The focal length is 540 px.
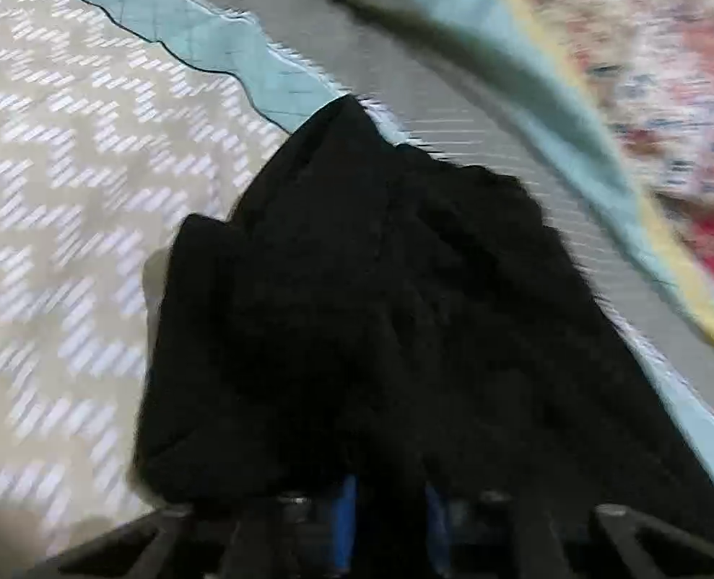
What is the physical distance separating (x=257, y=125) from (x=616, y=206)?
0.325 metres

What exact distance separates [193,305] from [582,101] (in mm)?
397

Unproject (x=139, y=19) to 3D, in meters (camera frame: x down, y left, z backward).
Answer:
(-0.182, 0.146, -0.304)

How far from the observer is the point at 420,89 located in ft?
1.357

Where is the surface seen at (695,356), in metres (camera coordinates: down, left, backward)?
(0.058, -0.324, -0.438)

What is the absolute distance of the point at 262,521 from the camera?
0.085 metres

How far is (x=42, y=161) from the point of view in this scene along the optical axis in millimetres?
212

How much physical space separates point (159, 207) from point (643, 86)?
1.508ft

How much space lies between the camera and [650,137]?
45.8 cm

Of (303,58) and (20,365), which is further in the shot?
(303,58)

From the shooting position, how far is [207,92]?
0.939ft

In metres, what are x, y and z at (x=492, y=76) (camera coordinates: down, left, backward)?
(-0.192, -0.116, -0.440)

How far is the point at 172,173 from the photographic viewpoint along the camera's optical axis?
0.784ft

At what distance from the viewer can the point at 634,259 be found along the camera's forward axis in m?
0.449

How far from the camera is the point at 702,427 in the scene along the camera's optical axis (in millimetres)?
382

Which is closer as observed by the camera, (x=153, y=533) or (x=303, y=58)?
(x=153, y=533)

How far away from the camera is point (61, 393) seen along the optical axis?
0.159 metres

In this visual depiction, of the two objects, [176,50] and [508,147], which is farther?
[508,147]

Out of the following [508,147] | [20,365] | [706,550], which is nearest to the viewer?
[706,550]

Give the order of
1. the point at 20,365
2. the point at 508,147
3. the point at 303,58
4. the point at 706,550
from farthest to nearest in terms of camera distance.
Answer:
the point at 508,147 > the point at 303,58 > the point at 20,365 > the point at 706,550

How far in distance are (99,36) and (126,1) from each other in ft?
0.175

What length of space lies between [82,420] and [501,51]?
42.4 cm

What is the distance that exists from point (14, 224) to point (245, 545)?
0.181m
